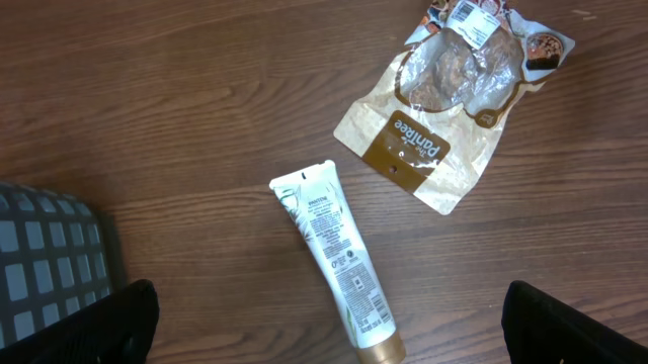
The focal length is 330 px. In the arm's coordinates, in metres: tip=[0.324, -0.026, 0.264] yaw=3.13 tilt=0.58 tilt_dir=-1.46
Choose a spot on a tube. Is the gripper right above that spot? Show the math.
Tube: at (309, 192)
Spot straight below the gripper: (343, 244)
Error right in the image ~ -0.037 m
Error up in the image ~ 0.054 m
Image right, in the arm's axes = (cos(yaw), sin(yaw)) = (cos(3.13), sin(3.13)) = (-1.000, 0.012)
Image up, in the arm's axes = (-sin(yaw), cos(yaw)) = (-0.012, -1.000)
Move = error right * image right + error up * image up = -0.037 * (-1.000, 0.012) + 0.054 * (-0.012, -1.000) = (0.036, -0.054) m
New position = tip + move = (0.324, -0.026) + (0.036, -0.054) = (0.360, -0.080) m
Distance to move = sqrt(0.036**2 + (-0.054)**2) = 0.065 m
Lined up (within 0.02 m)? 0.065 >= 0.02, so no
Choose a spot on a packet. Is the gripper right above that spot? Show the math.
Packet: at (421, 127)
Spot straight below the gripper: (343, 244)
Error right in the image ~ 0.083 m
Error up in the image ~ 0.126 m
Image right, in the arm's axes = (cos(yaw), sin(yaw)) = (cos(3.13), sin(3.13)) = (-1.000, 0.012)
Image up, in the arm's axes = (-sin(yaw), cos(yaw)) = (-0.012, -1.000)
Move = error right * image right + error up * image up = 0.083 * (-1.000, 0.012) + 0.126 * (-0.012, -1.000) = (-0.085, -0.125) m
New position = tip + move = (0.324, -0.026) + (-0.085, -0.125) = (0.239, -0.151) m
Distance to move = sqrt((-0.085)**2 + (-0.125)**2) = 0.151 m
Lined up (within 0.02 m)? 0.151 >= 0.02, so no
